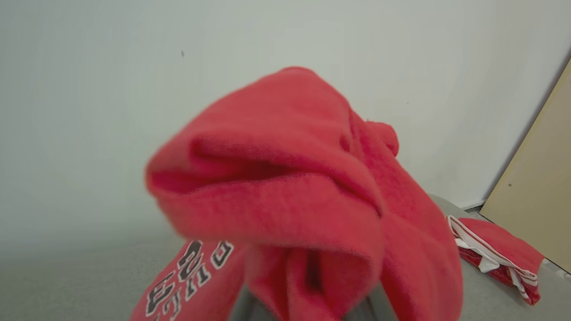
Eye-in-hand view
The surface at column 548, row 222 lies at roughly 42.6 inches from the camera.
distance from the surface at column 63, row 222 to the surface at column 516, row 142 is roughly 63.3 inches
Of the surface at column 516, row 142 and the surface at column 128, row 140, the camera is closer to the surface at column 128, row 140.
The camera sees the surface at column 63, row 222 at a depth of 18.2 inches.
